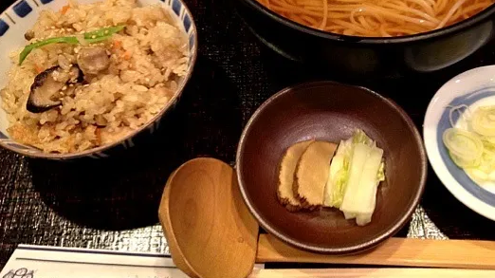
Looking at this photo, what's the depth of the spot at (368, 157)?
Answer:
Approximately 40.2 cm
Camera-to-brown ceramic bowl at (335, 127) range?
Answer:
Approximately 43.0 cm
Depth reading at the sliced green onion at (72, 40)?
Answer:
Approximately 42.7 cm
What's the z-distance of the spot at (412, 7) from the camera?
Answer:
Approximately 43.2 cm
Is distance camera to the spot at (202, 10) smaller than 90 cm? Return a boolean.
Answer:
True
Work out how far the spot at (467, 94) is from the camera's viewpoint.
Answer:
Approximately 42.7 cm
